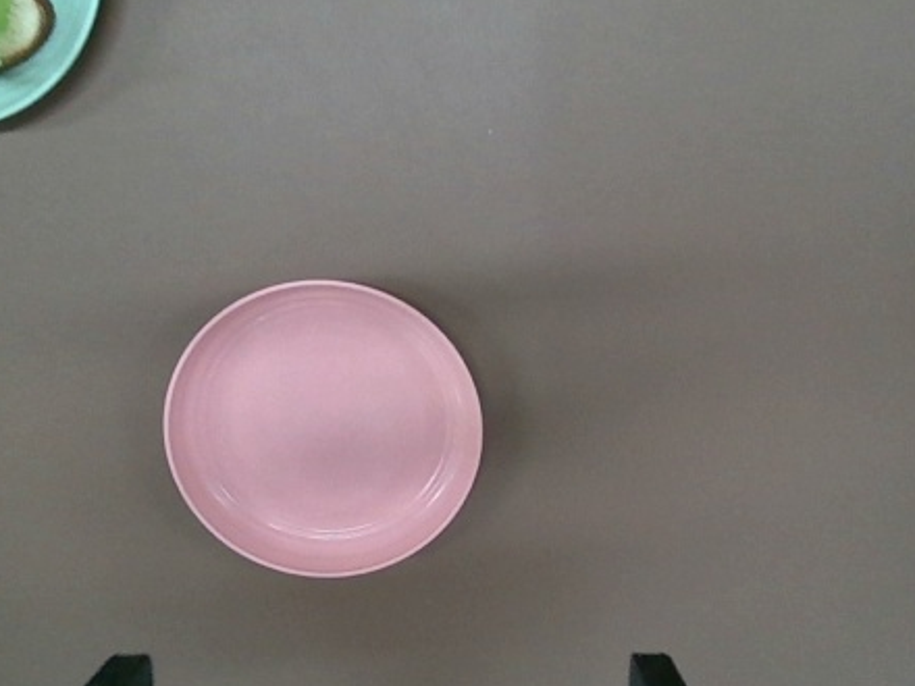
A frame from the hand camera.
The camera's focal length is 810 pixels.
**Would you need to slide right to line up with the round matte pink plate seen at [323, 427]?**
No

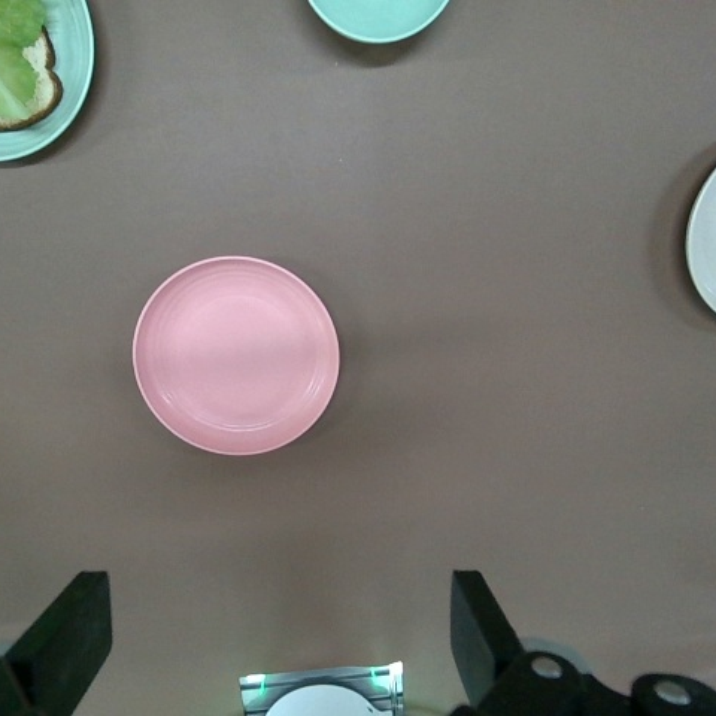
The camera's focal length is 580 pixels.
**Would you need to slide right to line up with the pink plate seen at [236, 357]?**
No

